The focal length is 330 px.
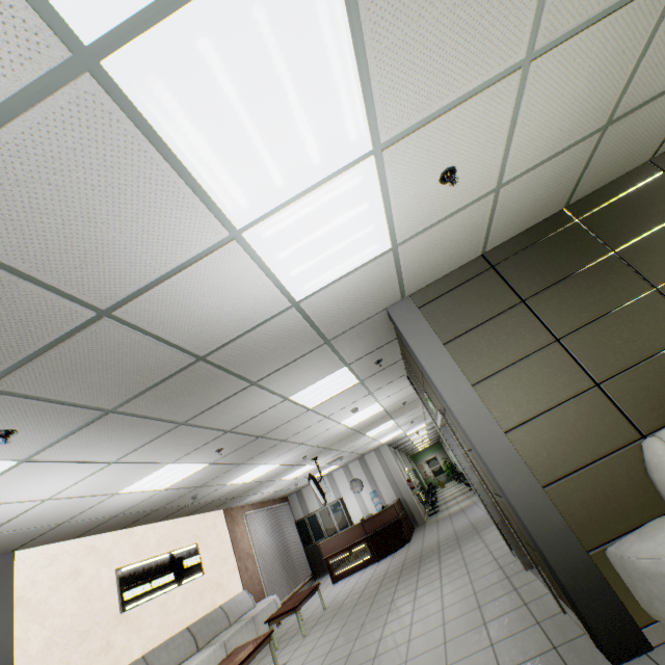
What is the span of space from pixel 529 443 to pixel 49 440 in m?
4.36

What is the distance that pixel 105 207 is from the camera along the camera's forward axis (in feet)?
5.29

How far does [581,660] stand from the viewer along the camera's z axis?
2.53 metres

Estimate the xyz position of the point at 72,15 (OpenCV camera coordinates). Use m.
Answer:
(-0.85, -1.04, 1.08)

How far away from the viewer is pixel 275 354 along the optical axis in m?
3.58

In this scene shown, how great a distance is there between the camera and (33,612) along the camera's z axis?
16.6 feet

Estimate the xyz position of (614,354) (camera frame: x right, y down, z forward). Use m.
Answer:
(2.57, 0.20, 3.03)

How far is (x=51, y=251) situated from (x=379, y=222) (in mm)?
2033

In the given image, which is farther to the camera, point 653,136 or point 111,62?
point 653,136

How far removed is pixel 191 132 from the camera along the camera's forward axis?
1509 mm

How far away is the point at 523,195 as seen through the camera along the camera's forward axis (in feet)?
10.2

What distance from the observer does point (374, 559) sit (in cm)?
1030

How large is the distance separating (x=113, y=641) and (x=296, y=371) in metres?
6.20

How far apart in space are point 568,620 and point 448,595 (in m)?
2.39

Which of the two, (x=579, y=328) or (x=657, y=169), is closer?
(x=579, y=328)

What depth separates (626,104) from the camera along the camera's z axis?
8.70ft

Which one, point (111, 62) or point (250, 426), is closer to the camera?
point (111, 62)

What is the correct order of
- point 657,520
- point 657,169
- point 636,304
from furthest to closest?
point 657,169
point 636,304
point 657,520

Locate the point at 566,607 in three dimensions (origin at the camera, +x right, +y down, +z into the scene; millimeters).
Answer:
(2153, 2525, 3055)

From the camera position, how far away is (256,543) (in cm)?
1084

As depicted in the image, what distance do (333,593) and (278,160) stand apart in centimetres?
1095

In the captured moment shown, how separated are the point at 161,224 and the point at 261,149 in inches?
26.6

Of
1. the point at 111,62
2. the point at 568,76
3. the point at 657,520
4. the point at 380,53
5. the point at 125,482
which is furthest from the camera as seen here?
the point at 125,482
